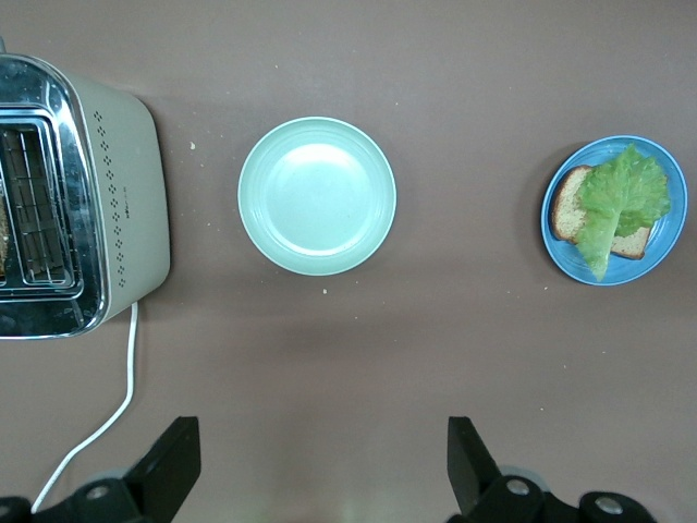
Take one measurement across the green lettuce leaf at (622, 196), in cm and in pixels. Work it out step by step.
Real span: about 13.9 cm
Opposite edges: (577, 245), (656, 162)
Span in the image = sqrt((656 - 577)^2 + (245 - 162)^2) = 115 px
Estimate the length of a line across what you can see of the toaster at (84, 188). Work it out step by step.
Real span: about 23.2 cm
Opposite edges: (84, 78), (84, 331)
Span in the image = 331 - 78 = 253 px
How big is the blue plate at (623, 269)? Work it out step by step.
Real span: about 20.0 cm
Opposite edges: (558, 265), (669, 154)
Span in the image = sqrt((669 - 558)^2 + (265 - 154)^2) = 157 px
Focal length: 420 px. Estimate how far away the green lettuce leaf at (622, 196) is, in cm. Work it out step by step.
Distance = focal length * real span / span in the image = 420 * 13.9 / 115 = 50.8 cm
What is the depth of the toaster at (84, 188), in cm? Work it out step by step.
Distance = focal length * real span / span in the image = 420 * 23.2 / 253 = 38.5 cm
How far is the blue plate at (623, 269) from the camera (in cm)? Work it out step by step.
Distance = focal length * real span / span in the image = 420 * 20.0 / 157 = 53.5 cm
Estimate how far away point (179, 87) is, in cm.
51.6
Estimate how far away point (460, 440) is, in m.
0.13
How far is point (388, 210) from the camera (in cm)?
54.3
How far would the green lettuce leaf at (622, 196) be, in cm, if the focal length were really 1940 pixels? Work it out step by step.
Distance = focal length * real span / span in the image = 1940 * 13.9 / 115 = 234.5 cm
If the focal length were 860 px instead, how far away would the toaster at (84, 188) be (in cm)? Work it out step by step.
Distance = focal length * real span / span in the image = 860 * 23.2 / 253 = 78.9 cm
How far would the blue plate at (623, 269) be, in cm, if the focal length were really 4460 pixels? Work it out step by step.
Distance = focal length * real span / span in the image = 4460 * 20.0 / 157 = 568.2 cm
